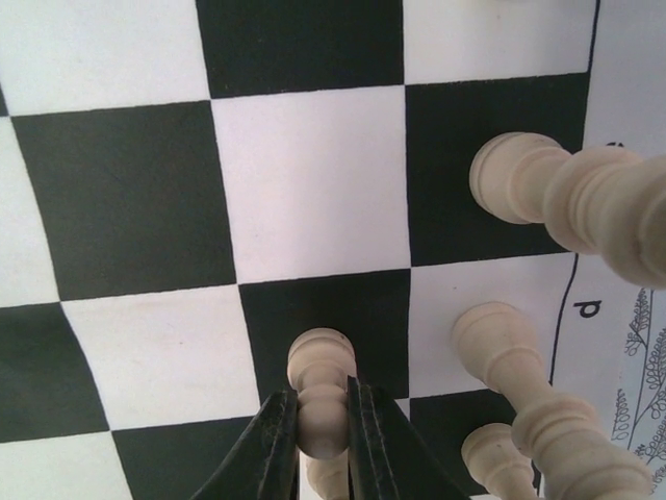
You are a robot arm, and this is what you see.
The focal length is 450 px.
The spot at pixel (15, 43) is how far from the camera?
7.7 centimeters
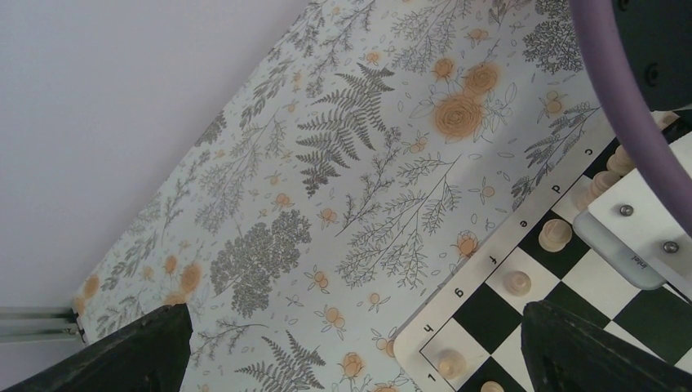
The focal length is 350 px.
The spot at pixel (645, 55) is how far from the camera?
10.2 centimeters
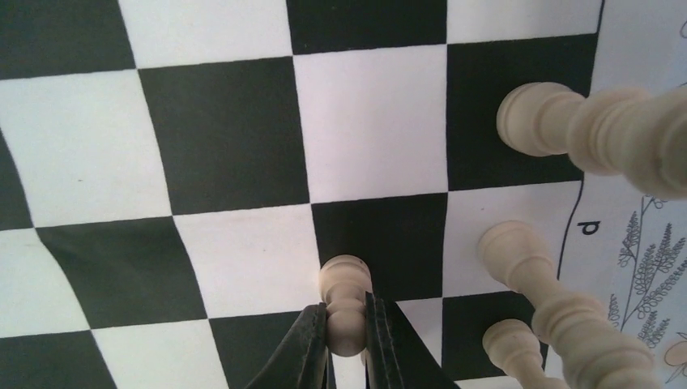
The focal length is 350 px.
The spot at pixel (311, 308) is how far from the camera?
8.6 centimeters
